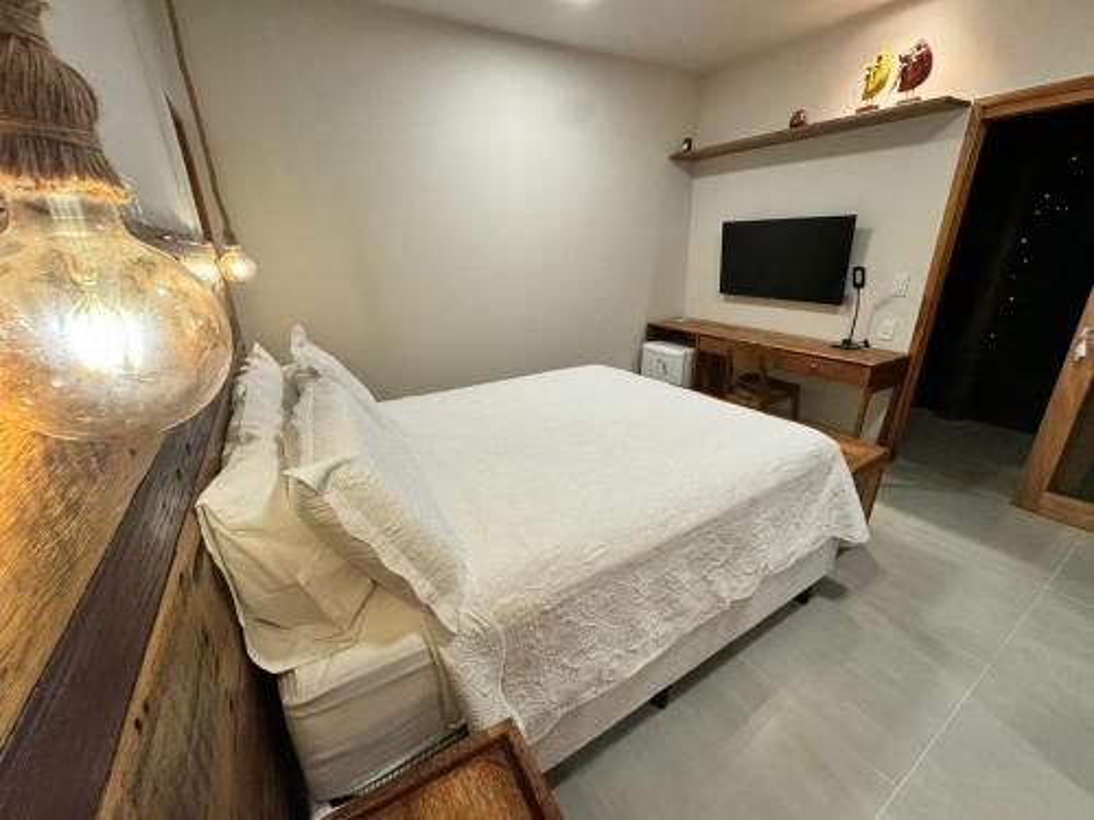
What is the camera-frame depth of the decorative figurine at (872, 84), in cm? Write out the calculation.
Edge pixels: (882, 50), (869, 109)
Actual size across the line of sight ≈ 34.8 cm
Size in the image = √((882 - 869)² + (109 - 50)²) = 60 px
Focal length ≈ 450 px
Distance = focal length × actual size / size in the image = 450 × 34.8 / 60 = 261.0 cm
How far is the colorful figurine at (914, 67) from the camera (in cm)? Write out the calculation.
Edge pixels: (919, 40), (911, 101)
Actual size across the line of sight ≈ 33.4 cm
Size in the image = √((919 - 911)² + (101 - 40)²) = 62 px
Distance = focal length × actual size / size in the image = 450 × 33.4 / 62 = 242.4 cm
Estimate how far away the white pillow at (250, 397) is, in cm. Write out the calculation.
Edge pixels: (250, 348), (229, 461)
Actual size across the line of sight ≈ 35.5 cm
Size in the image = √((250 - 229)² + (461 - 348)²) = 115 px
Distance = focal length × actual size / size in the image = 450 × 35.5 / 115 = 138.9 cm
